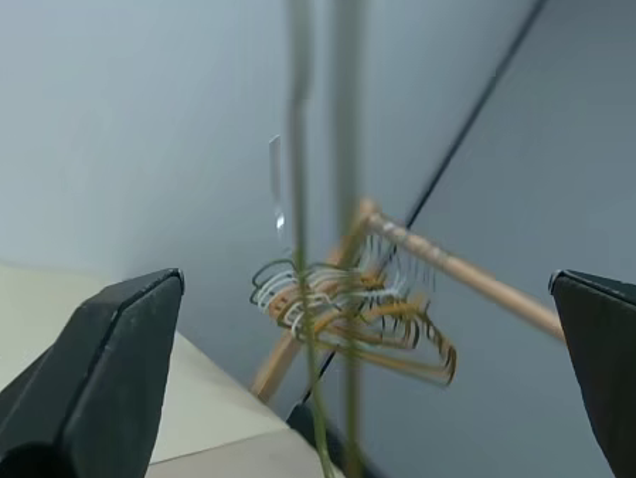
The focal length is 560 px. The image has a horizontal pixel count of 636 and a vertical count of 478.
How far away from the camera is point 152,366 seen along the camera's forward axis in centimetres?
8.8

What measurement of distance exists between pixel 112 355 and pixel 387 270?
728mm

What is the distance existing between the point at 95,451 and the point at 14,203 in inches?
26.82

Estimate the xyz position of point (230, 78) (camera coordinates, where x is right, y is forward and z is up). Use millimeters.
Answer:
(-130, 826, 235)

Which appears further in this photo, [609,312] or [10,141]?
[10,141]

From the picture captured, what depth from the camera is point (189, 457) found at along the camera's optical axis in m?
0.545

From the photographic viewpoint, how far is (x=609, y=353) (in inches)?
3.42

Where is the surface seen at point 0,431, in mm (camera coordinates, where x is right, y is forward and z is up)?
(-35, 60, -21)

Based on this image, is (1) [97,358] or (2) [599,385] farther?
(2) [599,385]

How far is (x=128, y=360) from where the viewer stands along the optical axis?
0.076 meters

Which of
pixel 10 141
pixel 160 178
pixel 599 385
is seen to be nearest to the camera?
pixel 599 385

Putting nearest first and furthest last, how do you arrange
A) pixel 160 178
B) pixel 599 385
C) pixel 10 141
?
pixel 599 385 → pixel 10 141 → pixel 160 178

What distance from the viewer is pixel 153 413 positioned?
0.089 m

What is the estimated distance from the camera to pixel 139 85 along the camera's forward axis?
2.347 feet

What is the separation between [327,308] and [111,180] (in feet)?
1.103

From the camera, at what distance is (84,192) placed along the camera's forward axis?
72.3 cm

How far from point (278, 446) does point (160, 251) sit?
36.2 centimetres

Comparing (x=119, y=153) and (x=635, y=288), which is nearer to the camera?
(x=635, y=288)

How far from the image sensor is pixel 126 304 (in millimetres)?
81

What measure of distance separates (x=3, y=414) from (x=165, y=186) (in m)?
0.792

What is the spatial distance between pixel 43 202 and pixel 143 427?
682 millimetres

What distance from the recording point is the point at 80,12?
0.613 meters

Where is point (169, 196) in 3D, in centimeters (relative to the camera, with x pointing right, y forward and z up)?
(-22.4, 83.8, 6.4)
